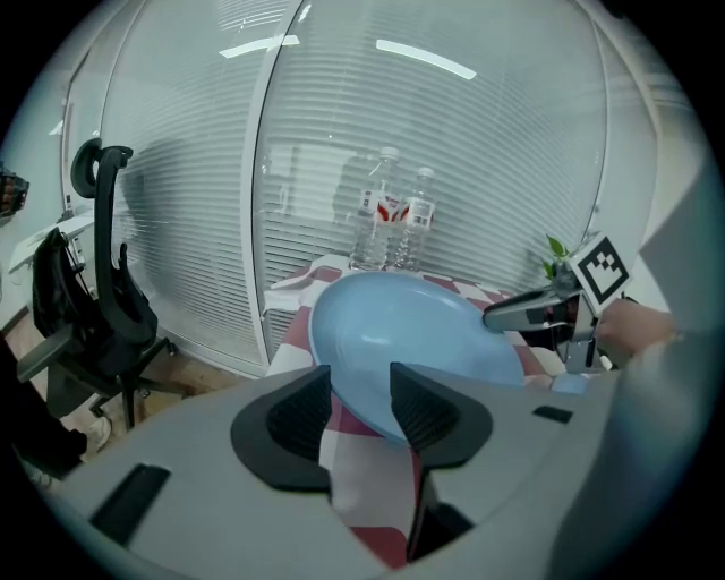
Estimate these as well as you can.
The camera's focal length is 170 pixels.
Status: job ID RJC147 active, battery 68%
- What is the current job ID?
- The job ID is RJC147.
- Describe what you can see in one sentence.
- A gripper faces a table with a checked cloth, a blue plate and clear plastic bottles, with a black office chair to the left and a glass partition with blinds behind.
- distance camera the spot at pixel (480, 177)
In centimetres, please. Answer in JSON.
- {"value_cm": 32.7}
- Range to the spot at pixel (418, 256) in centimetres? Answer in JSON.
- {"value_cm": 34.6}
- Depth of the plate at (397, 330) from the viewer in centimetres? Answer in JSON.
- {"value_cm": 20.7}
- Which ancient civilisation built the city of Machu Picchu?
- Machu Picchu was built by the Inca, in the 15th century.
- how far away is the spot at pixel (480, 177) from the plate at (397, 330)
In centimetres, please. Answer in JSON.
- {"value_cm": 42.7}
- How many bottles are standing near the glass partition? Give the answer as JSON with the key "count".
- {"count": 2}
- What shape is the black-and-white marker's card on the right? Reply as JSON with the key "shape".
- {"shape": "square"}
